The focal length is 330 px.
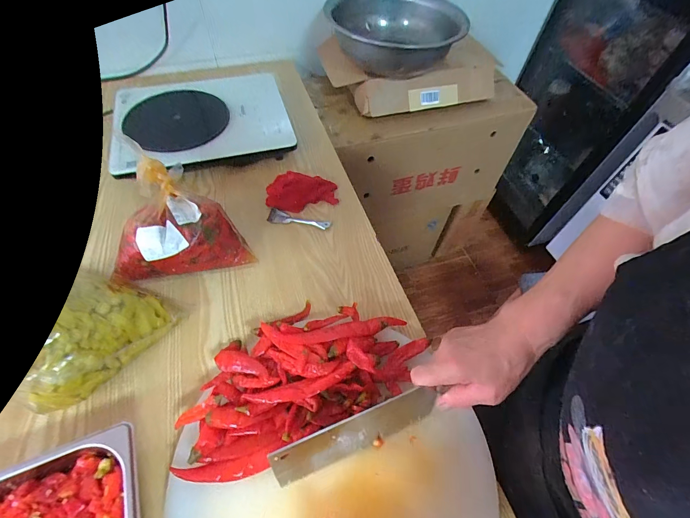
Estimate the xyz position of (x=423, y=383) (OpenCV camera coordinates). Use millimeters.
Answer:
(84, 133, 351)

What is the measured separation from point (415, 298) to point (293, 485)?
1.066 m

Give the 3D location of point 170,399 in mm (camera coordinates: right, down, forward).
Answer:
(-231, 185, 434)

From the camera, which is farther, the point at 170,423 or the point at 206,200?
the point at 206,200

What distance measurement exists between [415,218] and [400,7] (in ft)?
2.127

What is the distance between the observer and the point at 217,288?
0.527 m

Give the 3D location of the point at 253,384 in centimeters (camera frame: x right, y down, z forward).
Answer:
(-11.2, 15.3, 40.1)

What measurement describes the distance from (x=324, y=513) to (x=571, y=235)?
1.275 metres

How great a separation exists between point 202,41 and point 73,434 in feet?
3.472

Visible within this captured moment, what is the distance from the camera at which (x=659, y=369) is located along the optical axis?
188 millimetres

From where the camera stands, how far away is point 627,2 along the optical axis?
118.1cm

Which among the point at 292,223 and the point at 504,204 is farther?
the point at 504,204

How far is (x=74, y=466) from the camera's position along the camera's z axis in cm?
35.3

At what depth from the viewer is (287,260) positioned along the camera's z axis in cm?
57.6

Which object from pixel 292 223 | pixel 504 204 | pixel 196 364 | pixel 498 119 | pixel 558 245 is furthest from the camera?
pixel 504 204

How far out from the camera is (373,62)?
817 millimetres

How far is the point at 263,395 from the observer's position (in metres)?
0.390

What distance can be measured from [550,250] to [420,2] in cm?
98.5

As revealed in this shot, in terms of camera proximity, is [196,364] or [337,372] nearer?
[337,372]

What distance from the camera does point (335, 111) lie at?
2.657 feet

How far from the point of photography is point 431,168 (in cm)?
96.9

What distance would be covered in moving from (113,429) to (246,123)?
0.580 m

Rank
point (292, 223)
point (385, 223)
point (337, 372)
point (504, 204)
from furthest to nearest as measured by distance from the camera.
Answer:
point (504, 204), point (385, 223), point (292, 223), point (337, 372)
